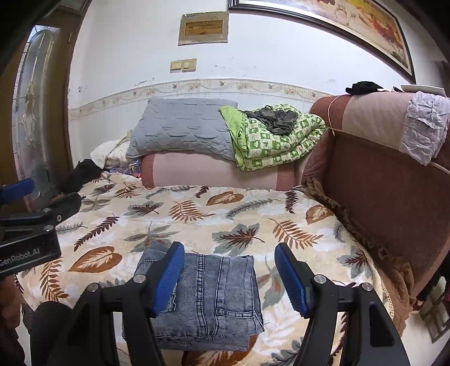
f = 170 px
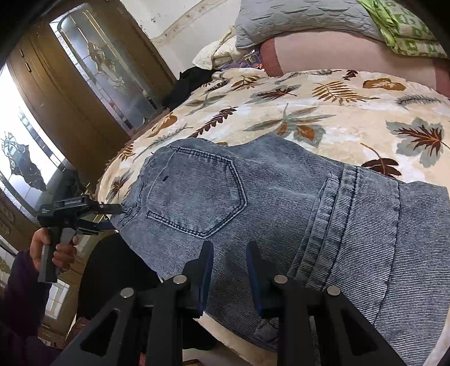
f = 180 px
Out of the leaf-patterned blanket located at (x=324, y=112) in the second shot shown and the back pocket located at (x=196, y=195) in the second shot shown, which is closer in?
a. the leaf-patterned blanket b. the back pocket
b
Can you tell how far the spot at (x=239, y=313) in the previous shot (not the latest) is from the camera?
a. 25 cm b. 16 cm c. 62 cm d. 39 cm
a
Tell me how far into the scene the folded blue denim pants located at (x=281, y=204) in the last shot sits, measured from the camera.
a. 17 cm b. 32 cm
a
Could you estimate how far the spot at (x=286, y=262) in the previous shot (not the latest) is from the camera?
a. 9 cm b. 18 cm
a
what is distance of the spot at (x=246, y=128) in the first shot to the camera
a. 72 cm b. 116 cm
a
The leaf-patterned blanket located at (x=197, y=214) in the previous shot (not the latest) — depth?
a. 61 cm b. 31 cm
a
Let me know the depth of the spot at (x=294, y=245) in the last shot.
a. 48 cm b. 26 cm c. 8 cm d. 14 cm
d
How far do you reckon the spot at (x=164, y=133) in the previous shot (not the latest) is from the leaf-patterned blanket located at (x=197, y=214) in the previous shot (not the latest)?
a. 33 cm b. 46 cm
b
